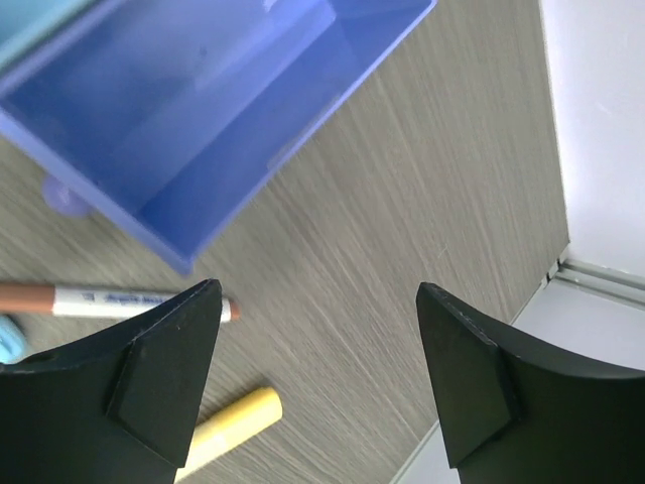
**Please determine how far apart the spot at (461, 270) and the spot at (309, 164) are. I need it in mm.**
205 millimeters.

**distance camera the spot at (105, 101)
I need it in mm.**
173 millimeters.

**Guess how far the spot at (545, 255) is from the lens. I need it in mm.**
478 millimeters.

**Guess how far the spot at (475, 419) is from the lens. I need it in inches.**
4 inches.

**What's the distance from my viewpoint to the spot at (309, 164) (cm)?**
25 centimeters.

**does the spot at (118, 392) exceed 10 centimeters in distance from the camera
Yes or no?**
No.

